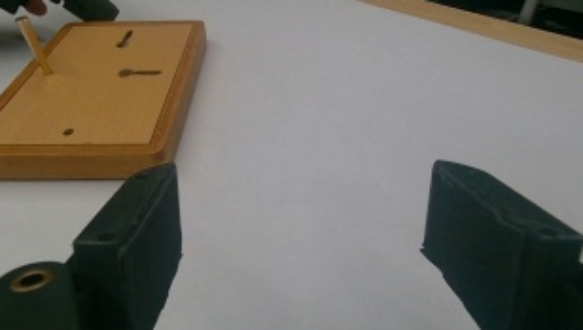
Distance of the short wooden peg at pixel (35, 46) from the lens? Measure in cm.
Somewhere near 26.2 centimeters.
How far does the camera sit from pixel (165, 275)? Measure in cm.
Roughly 8.4 centimeters.
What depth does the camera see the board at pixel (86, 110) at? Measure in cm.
It's roughly 24.7 centimeters from the lens.
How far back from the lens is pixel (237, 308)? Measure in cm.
About 17.8 centimeters from the camera.
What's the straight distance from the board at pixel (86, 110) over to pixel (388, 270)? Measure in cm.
Around 19.8 centimeters.
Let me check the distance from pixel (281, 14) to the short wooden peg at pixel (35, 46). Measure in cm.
About 22.5 centimeters, straight-line.
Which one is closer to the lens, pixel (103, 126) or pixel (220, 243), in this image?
Pretty sure it's pixel (220, 243).
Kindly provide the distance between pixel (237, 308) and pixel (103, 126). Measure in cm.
About 13.4 centimeters, straight-line.
